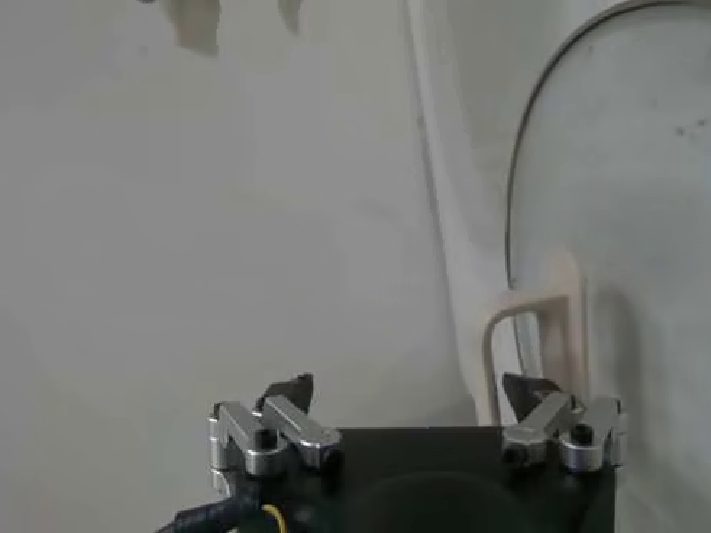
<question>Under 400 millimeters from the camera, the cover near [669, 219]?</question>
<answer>Yes</answer>
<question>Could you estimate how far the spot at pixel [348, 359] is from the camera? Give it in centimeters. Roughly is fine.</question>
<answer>Around 65 centimeters.</answer>
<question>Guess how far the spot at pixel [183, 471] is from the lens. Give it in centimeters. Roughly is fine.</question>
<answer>I'd say 68 centimeters.</answer>
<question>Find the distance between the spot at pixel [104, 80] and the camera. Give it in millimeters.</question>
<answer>Maybe 583 millimeters.</answer>
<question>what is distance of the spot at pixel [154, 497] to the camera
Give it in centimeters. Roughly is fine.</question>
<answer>It's about 68 centimeters away.</answer>
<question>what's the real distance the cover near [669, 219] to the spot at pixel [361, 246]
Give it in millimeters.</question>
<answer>I get 473 millimeters.</answer>
